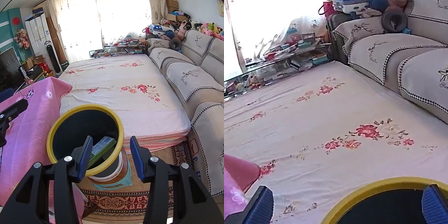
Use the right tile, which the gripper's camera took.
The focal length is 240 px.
Q: How far is the spot at pixel (295,27) from where the picture was taken (meters)?
A: 2.62 m
Q: What's the 3D distance the spot at pixel (295,27) to the bed @ (332,123) (meters)?
A: 1.66 m
Q: how far away is the bed @ (332,123) from the camera in this shot
Report lengths in meters.
A: 1.43 m
Q: distance from camera to the spot at pixel (306,20) (meters)?
A: 2.63 m
